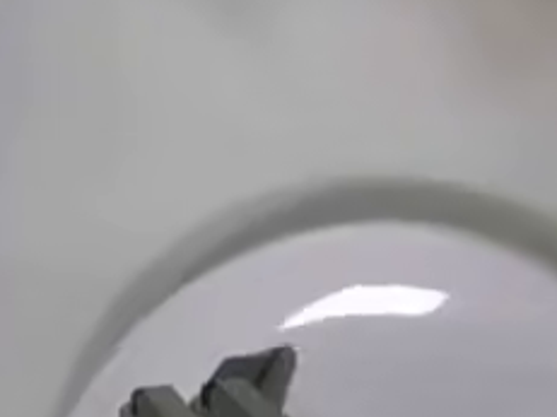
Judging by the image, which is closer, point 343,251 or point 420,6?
point 343,251

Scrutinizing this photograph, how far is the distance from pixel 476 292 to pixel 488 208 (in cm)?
4.7

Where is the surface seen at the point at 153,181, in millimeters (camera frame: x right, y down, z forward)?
(-60, -14, 407)

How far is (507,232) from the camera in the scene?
390 mm

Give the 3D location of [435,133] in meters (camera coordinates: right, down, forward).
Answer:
(0.081, -0.038, 0.397)

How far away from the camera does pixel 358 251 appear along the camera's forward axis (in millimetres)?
372

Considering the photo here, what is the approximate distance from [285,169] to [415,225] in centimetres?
7.5

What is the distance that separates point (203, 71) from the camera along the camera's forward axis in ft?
1.343

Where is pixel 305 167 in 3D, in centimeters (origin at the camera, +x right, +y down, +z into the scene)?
(1.5, -2.1, 40.1)

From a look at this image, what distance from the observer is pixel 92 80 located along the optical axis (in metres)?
0.414

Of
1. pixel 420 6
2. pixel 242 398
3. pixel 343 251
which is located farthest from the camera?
pixel 420 6

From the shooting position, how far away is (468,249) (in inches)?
14.36

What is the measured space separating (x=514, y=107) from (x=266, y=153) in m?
0.130

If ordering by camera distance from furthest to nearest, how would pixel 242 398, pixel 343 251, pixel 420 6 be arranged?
pixel 420 6, pixel 343 251, pixel 242 398

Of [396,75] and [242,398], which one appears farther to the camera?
[396,75]

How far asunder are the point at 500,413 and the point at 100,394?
18.8 centimetres

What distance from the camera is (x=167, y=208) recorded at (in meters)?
0.405

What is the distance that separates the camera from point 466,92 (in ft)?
1.302

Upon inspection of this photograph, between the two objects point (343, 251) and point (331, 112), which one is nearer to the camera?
point (343, 251)

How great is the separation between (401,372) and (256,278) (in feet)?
0.275

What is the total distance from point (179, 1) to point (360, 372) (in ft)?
0.682

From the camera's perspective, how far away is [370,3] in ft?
1.328

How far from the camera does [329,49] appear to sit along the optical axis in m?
0.405
